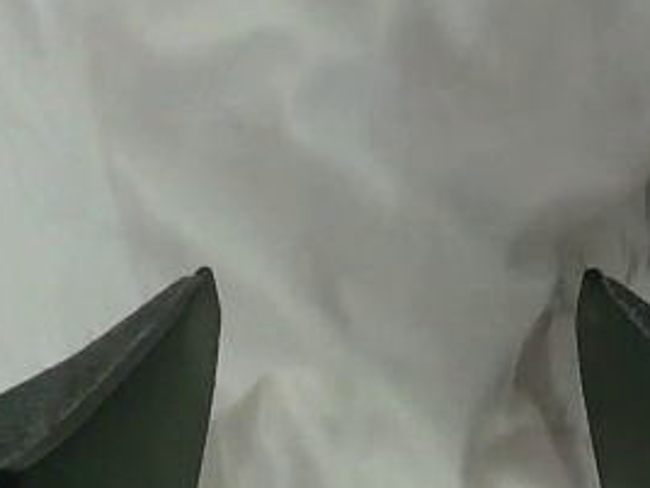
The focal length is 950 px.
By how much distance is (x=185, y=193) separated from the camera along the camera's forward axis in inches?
9.07

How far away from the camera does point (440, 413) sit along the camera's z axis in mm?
194

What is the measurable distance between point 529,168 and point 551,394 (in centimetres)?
4.2

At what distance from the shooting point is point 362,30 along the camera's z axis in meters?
0.19

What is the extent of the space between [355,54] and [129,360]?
0.10 m

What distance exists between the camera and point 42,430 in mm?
91

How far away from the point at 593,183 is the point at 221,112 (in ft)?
0.30

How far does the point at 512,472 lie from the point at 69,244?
0.462 feet

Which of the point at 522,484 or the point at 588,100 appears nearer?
the point at 588,100

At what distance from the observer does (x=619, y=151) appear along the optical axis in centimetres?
15.7

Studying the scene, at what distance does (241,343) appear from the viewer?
0.23 metres

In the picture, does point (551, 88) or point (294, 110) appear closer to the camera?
point (551, 88)

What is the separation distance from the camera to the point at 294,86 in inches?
8.00

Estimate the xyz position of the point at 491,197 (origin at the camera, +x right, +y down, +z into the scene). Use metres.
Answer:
(0.031, -0.009, 0.176)

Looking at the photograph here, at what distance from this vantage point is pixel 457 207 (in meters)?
0.18

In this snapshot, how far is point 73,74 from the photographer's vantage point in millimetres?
252

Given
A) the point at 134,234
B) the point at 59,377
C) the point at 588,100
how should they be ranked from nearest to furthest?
1. the point at 59,377
2. the point at 588,100
3. the point at 134,234

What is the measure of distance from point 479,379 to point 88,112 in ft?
0.42

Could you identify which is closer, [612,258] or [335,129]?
[612,258]

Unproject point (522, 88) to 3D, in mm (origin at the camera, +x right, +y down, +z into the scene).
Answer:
(36, -28, 167)

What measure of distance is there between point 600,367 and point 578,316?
0.03 meters

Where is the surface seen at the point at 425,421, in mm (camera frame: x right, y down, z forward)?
(21, 36, 197)

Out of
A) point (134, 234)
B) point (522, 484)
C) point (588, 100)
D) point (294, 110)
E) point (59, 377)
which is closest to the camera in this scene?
point (59, 377)
